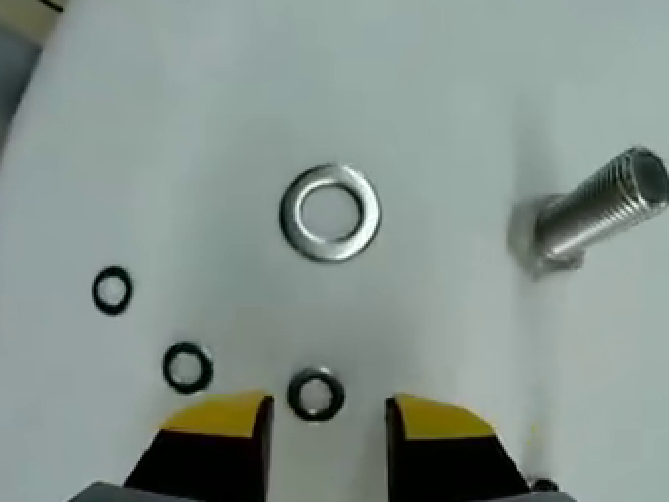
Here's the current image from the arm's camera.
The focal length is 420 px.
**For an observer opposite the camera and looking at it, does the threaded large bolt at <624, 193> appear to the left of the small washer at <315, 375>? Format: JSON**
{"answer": "yes"}

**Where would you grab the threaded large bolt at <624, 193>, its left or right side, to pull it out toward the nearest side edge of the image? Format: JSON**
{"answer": "right"}

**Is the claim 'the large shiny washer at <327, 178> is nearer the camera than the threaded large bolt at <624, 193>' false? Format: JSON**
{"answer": "yes"}

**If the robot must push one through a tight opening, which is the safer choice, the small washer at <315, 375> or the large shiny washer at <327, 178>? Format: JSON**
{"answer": "the small washer"}

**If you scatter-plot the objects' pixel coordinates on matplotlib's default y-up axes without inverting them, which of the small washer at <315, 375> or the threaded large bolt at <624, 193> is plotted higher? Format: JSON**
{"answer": "the small washer"}

